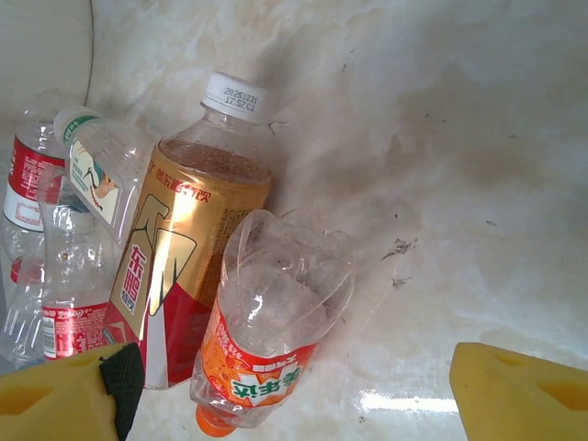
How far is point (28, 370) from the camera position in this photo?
0.07 metres

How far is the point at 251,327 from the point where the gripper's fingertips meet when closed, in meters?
0.05

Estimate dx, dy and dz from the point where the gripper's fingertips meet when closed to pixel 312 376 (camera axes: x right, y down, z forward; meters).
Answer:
(0.010, 0.051, 0.111)

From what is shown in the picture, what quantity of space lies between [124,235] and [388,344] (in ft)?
0.54

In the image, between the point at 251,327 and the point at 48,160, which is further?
the point at 48,160

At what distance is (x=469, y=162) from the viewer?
5.79 inches

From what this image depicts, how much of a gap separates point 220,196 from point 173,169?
0.03 m

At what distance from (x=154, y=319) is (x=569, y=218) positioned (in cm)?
19.1

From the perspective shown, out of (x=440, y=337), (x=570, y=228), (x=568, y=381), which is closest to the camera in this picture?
(x=568, y=381)

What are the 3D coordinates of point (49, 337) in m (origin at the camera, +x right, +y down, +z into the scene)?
(-0.205, 0.095, 0.299)

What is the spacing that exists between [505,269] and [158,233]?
15.6 centimetres

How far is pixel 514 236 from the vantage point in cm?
13.8

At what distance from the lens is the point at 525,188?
0.444ft

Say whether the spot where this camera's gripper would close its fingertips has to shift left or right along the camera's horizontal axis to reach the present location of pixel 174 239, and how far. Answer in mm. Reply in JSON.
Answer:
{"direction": "left", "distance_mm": 60}

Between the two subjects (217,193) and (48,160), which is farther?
(48,160)

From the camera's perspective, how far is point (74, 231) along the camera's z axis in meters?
0.35

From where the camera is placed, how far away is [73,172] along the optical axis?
25.8 cm

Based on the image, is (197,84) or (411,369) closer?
(411,369)

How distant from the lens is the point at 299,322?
14.9cm

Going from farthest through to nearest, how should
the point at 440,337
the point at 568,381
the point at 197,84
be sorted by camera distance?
1. the point at 197,84
2. the point at 440,337
3. the point at 568,381

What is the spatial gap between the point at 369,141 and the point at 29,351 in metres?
0.38

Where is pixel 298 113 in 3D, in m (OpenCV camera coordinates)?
(0.002, -0.062, 0.201)

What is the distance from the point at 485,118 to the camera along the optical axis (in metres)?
0.14

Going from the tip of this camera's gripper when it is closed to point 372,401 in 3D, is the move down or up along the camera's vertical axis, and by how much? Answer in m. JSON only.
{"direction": "down", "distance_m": 0.054}

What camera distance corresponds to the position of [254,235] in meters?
0.16

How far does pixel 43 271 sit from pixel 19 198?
0.07 metres

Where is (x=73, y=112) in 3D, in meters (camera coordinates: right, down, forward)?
(-0.183, -0.092, 0.296)
